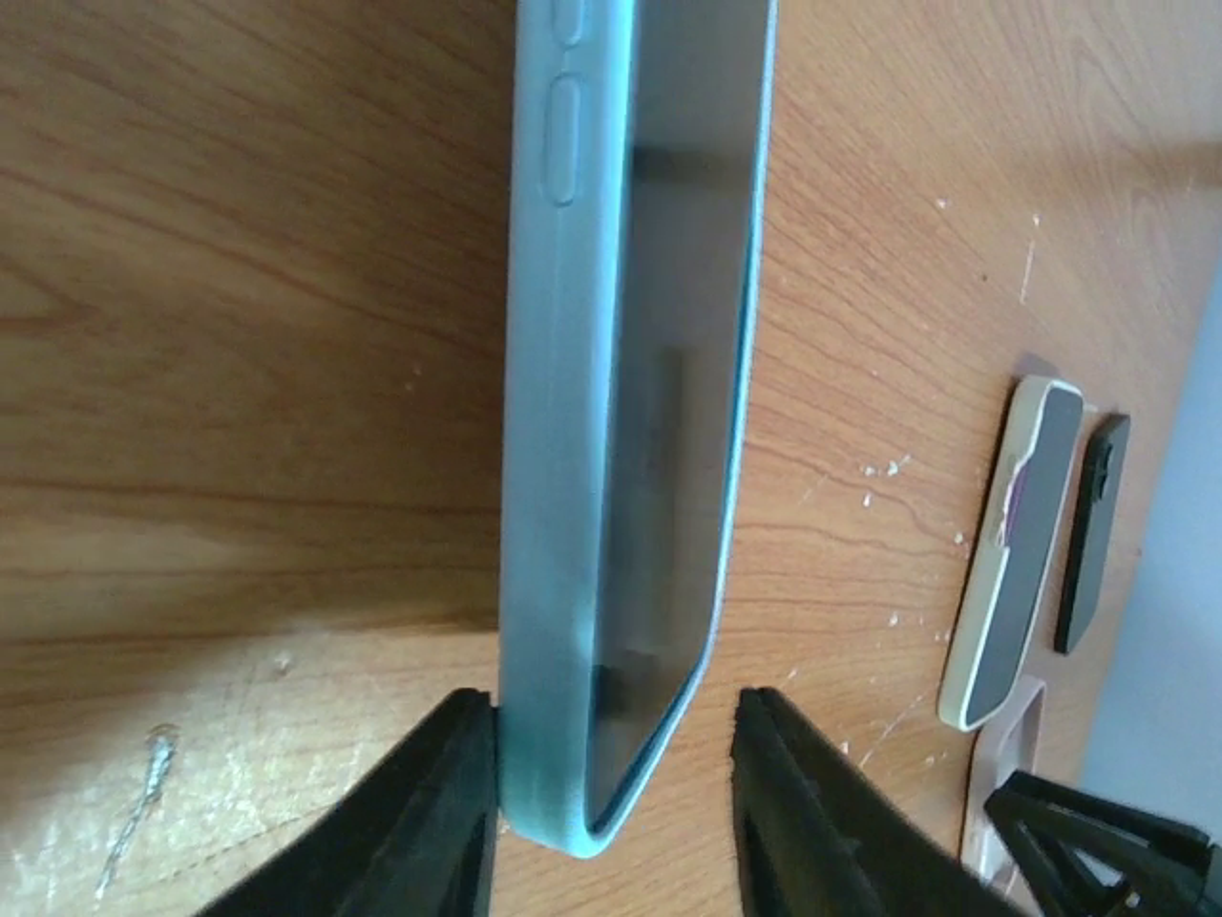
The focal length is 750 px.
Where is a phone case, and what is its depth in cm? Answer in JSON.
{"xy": [1110, 440], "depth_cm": 42.3}
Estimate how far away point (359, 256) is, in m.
0.10
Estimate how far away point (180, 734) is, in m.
0.09
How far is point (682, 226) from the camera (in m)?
0.10
